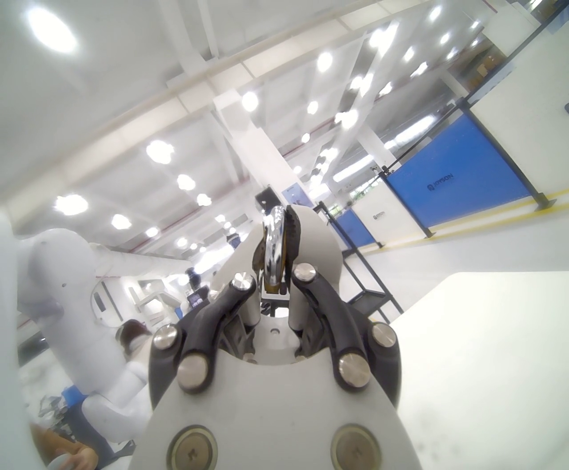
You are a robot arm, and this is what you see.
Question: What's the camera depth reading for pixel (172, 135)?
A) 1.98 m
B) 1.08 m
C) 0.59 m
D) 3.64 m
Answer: D)

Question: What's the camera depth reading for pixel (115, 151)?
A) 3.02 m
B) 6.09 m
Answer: A)

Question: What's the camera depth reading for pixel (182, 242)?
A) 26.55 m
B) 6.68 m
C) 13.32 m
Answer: B)

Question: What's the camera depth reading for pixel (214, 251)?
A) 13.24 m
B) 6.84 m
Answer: B)

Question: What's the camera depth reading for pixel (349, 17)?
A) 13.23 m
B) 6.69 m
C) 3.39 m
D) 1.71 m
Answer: C)

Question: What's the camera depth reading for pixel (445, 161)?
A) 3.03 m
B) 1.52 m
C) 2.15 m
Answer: C)

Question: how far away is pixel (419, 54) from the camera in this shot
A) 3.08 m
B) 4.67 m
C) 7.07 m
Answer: B)

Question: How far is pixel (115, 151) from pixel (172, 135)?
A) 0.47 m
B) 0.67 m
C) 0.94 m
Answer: C)

